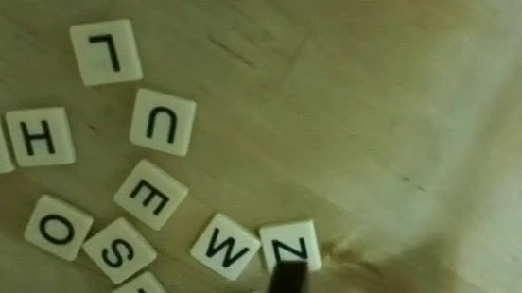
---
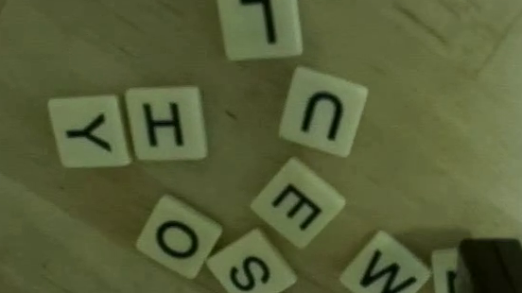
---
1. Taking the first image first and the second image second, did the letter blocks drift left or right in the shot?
right
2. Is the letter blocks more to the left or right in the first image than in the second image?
left
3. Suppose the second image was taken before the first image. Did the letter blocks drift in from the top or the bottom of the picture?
the bottom
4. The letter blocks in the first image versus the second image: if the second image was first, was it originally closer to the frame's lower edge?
yes
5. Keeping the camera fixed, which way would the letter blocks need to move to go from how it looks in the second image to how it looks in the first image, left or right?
left
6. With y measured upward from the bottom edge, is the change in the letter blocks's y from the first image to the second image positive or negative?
negative
